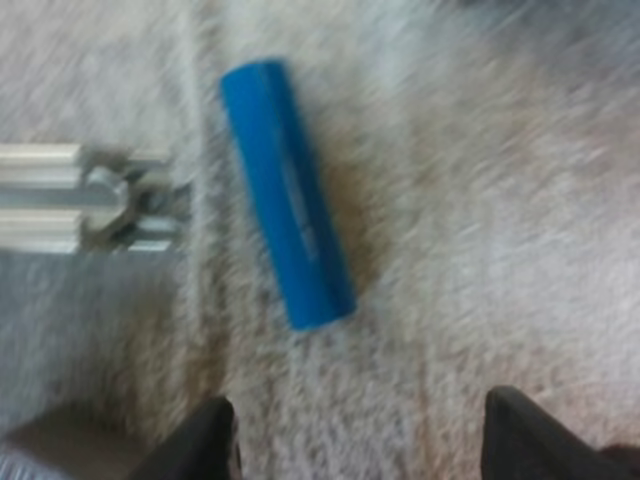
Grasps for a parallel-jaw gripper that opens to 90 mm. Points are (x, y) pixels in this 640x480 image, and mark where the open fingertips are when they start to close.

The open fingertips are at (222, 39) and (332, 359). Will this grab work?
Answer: Yes

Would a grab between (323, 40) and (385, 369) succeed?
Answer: No

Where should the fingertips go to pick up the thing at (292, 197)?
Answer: [[220, 218], [370, 173]]

